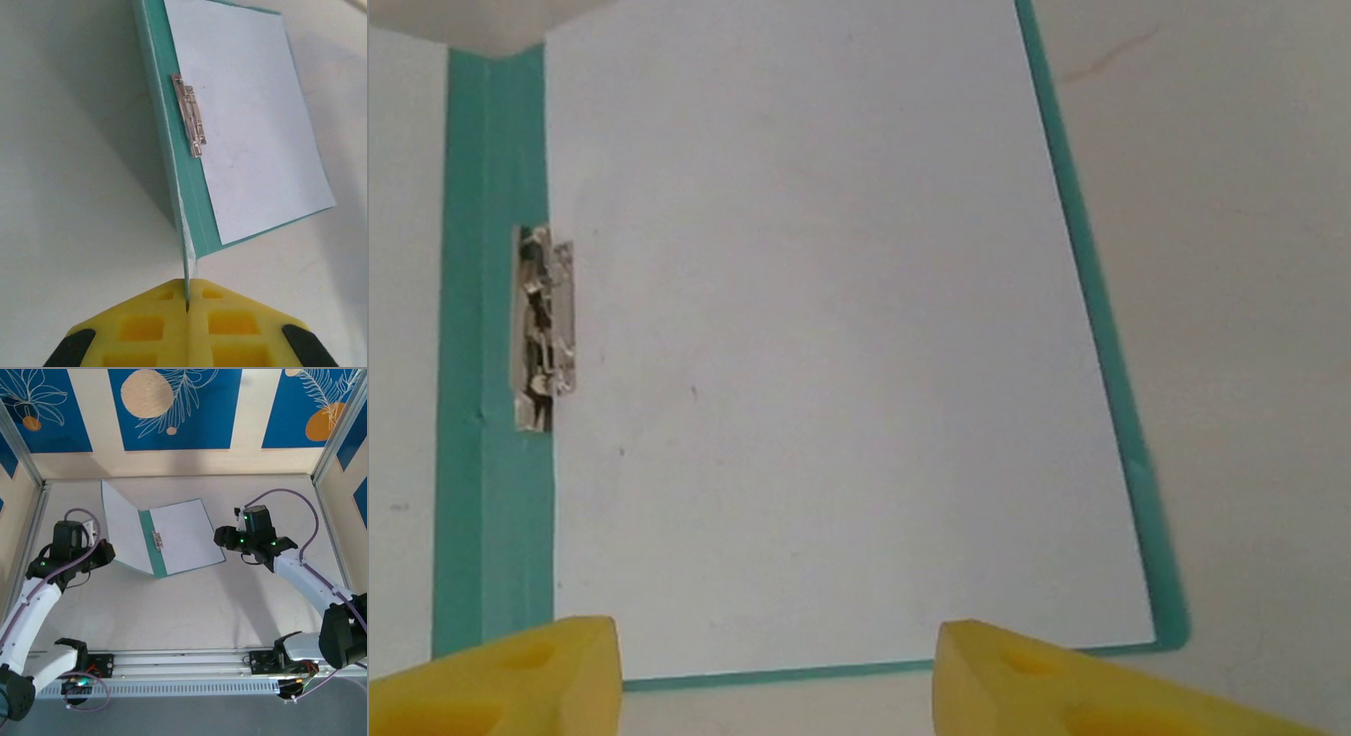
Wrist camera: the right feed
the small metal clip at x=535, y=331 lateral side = left
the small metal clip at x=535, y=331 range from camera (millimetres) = 346
